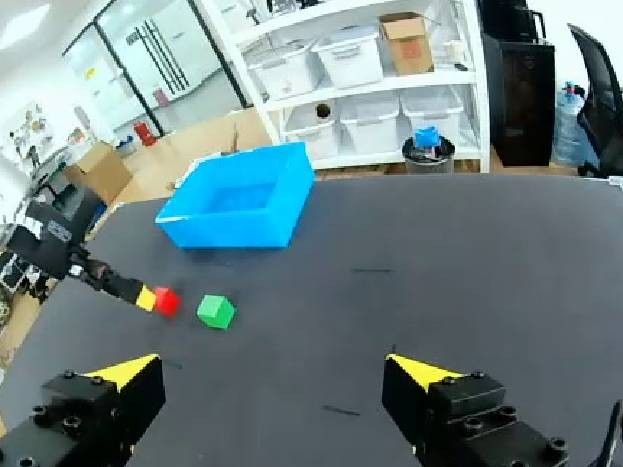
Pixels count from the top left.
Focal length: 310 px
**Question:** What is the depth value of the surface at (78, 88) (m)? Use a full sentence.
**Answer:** Seen from the camera, the surface at (78, 88) lies at a depth of 3.40 m.

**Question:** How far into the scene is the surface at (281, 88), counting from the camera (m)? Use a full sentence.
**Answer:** The camera is separated from the surface at (281, 88) by 1.39 m.

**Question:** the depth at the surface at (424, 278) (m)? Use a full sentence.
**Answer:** By my estimate, the surface at (424, 278) is 0.31 m from the camera.

